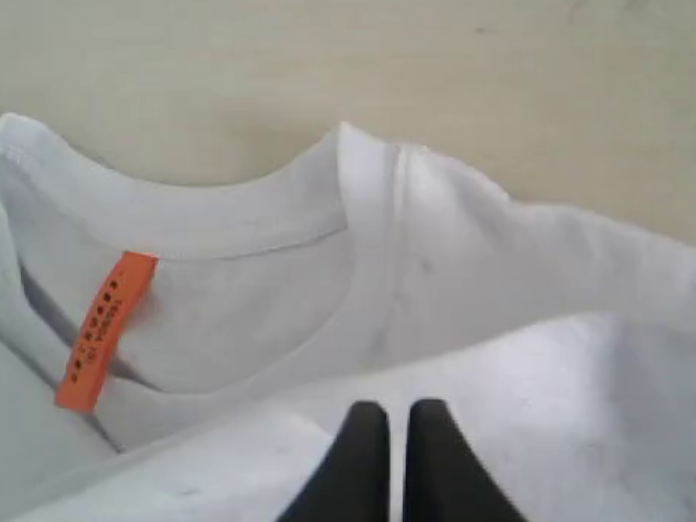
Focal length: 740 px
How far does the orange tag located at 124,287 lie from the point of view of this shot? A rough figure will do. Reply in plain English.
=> I'd estimate 25 cm.
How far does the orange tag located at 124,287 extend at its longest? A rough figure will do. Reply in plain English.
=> I'd say 5 cm.
